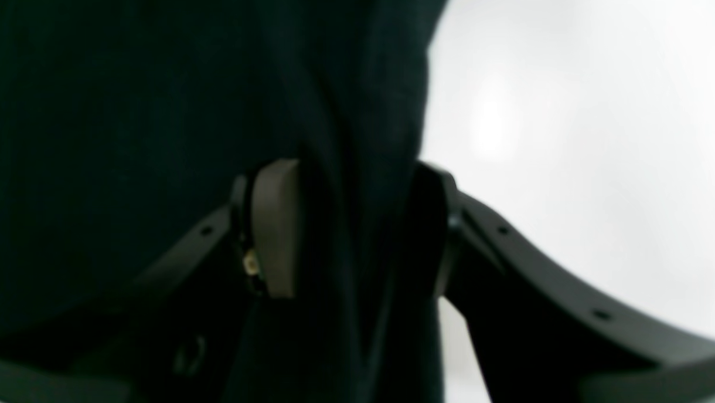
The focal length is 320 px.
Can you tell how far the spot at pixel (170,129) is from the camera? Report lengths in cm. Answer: 13.1
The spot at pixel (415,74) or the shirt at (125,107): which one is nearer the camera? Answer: spot at pixel (415,74)
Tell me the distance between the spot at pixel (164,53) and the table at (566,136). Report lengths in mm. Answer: 159
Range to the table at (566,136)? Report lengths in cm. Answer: 10.9
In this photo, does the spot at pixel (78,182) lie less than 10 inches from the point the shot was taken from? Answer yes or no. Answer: Yes.
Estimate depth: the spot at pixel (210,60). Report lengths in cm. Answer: 13.0
